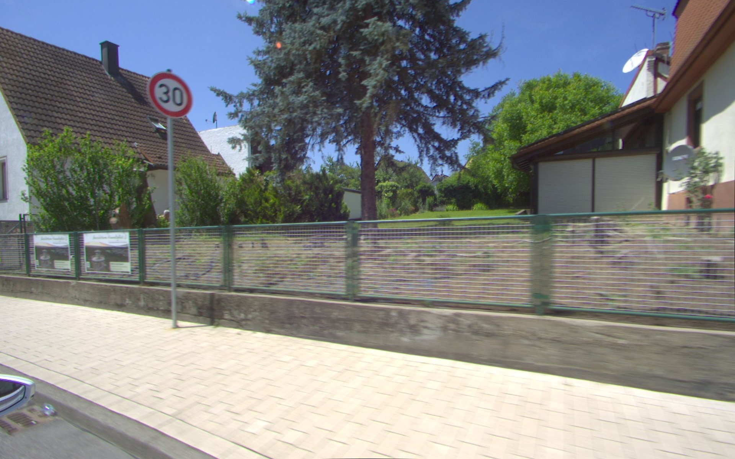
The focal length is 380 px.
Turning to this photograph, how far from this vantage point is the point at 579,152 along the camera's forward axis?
16329 mm

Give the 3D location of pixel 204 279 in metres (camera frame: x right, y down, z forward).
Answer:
(-2.52, 0.63, 5.78)

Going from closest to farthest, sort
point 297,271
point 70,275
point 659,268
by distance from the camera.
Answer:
point 659,268, point 297,271, point 70,275

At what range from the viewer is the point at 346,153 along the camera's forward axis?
10.5 metres

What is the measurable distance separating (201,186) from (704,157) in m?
14.2

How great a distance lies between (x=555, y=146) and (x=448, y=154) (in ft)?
13.1

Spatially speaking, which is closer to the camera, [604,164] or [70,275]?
[70,275]

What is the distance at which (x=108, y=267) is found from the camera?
6.75 m

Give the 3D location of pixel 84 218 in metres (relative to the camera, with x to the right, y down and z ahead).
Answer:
(-8.06, -0.49, 10.69)

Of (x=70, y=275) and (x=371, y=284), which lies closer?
(x=371, y=284)

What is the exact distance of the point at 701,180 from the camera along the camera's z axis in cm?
845

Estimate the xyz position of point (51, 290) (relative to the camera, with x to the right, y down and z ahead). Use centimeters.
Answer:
(-638, 104, 757)

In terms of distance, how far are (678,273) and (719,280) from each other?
303 millimetres

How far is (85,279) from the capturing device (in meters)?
7.24

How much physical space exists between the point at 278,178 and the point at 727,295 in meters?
11.9

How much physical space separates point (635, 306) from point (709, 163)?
7.49 m

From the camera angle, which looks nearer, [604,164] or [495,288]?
[495,288]

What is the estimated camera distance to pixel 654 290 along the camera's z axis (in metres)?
3.50

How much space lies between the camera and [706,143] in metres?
9.17

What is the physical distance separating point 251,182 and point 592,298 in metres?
13.2

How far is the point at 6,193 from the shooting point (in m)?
14.5

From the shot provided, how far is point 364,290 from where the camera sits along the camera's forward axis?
4.83 metres

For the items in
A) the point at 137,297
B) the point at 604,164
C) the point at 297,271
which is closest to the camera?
the point at 297,271
